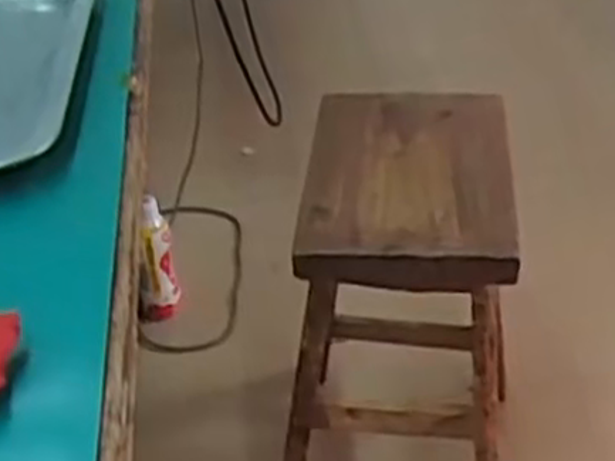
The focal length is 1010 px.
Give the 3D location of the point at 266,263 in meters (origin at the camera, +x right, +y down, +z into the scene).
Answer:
(-0.070, 0.056, 1.713)

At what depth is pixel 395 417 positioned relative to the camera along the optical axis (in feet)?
3.47

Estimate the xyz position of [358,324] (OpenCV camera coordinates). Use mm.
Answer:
(66, 121, 1305)

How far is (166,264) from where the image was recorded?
57.01 inches

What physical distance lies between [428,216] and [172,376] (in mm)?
598

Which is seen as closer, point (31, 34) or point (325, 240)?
point (31, 34)

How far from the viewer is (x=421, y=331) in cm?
131.8

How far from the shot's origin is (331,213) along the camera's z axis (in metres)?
0.96

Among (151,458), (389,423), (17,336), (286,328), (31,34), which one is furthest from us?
(286,328)

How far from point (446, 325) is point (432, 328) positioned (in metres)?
0.02

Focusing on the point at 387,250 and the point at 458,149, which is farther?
the point at 458,149

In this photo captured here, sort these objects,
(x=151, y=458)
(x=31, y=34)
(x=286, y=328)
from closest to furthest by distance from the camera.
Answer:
(x=31, y=34) → (x=151, y=458) → (x=286, y=328)

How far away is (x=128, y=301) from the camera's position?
42.7 cm

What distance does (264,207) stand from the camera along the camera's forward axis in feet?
5.73

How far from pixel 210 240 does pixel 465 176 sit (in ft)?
2.17

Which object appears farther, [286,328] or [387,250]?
[286,328]

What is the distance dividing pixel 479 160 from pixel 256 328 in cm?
50.2

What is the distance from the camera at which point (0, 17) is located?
0.67 metres

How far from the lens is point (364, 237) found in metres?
0.92

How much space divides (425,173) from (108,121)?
1.749 feet

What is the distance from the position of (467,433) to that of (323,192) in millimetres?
302

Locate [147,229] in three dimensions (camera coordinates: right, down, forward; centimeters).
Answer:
(-22.7, -0.2, 141.9)
